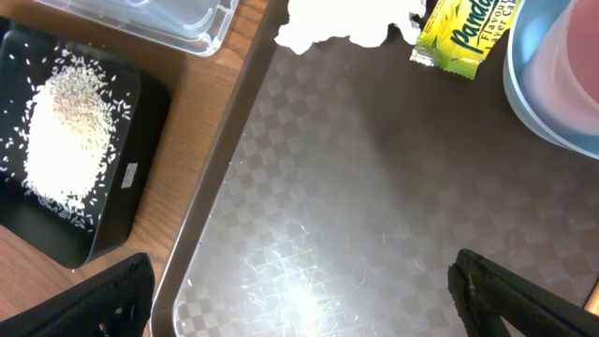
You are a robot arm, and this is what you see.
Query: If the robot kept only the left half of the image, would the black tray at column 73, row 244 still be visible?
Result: Yes.
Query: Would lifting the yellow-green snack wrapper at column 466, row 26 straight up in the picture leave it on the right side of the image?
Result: Yes.
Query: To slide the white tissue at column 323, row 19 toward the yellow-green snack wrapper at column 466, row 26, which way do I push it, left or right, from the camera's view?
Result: Right.
